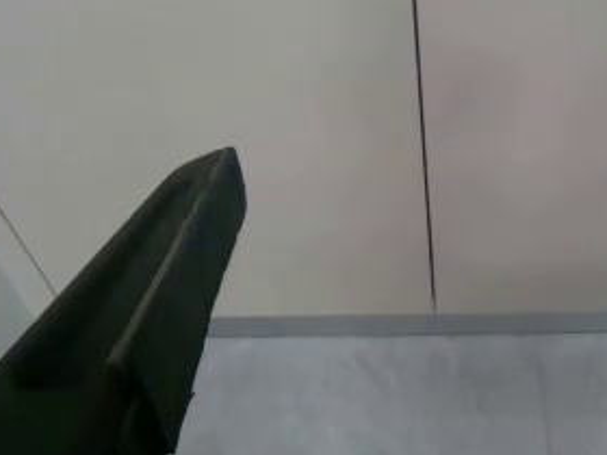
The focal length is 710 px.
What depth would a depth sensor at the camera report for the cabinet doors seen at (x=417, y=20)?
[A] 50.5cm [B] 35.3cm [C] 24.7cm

[A]

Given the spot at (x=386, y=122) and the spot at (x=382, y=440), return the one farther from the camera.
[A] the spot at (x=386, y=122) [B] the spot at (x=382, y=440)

[B]

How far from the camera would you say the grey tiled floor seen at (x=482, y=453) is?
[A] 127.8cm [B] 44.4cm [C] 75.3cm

[C]

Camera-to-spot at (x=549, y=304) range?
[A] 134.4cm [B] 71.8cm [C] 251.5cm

[B]

